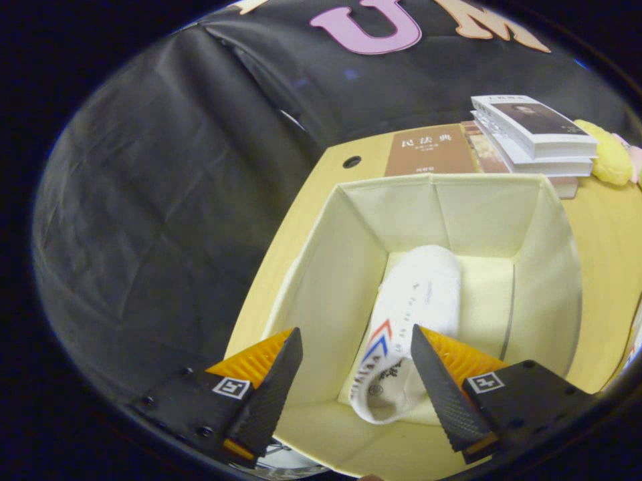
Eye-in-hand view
**Question:** How far is the spot at pixel (485, 120) from me, looking through this camera, in millimeters?
**Answer:** 288 millimetres

**Question:** What's the range from the camera to the cream fabric storage box @ (339, 266), in millimeters?
**Answer:** 219 millimetres

**Question:** distance from camera to the brown book @ (430, 152), in millimeters?
**Answer:** 361 millimetres

**Question:** Is the separation between the spot at pixel (474, 101) and the camera under 700 millimetres? Reply YES or NO.
**Answer:** YES

